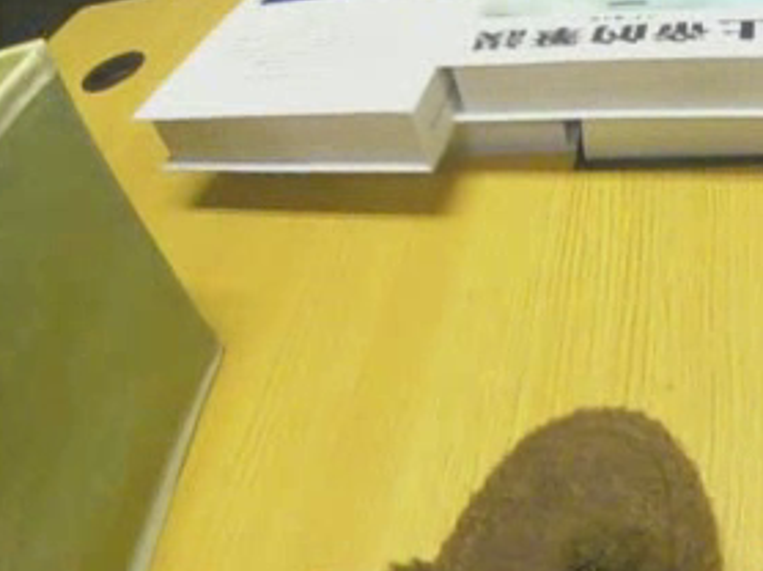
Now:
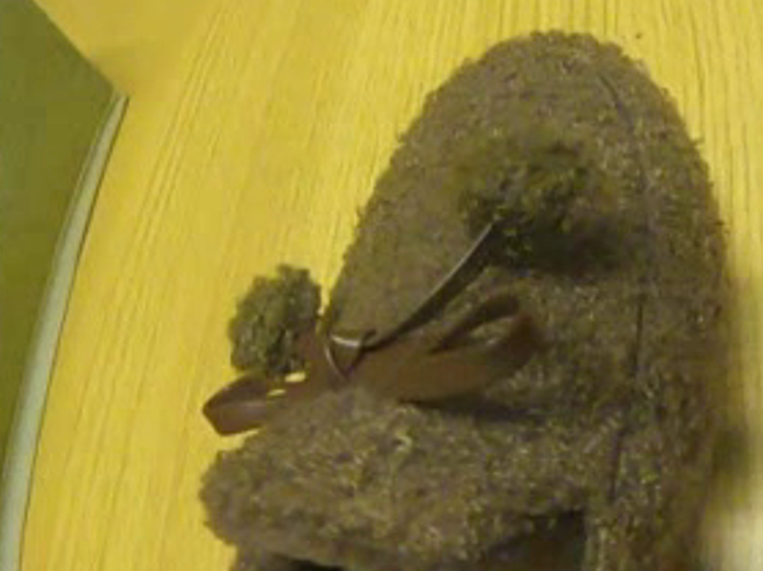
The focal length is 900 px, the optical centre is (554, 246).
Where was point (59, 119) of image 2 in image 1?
[175, 363]
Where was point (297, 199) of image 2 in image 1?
[383, 474]
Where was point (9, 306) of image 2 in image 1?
[121, 515]
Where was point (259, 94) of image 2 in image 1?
[349, 371]
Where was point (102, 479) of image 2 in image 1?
out of view
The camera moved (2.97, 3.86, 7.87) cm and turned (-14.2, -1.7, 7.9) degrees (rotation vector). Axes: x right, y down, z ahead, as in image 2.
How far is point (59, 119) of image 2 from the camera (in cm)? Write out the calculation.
Match in image 1: (175, 363)
Lens distortion: too large to triangulate
Depth by eye ≈ 28.0 cm
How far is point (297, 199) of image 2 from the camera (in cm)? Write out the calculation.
Match in image 1: (383, 474)
Lens distortion: too large to triangulate
Depth by eye ≈ 26.2 cm
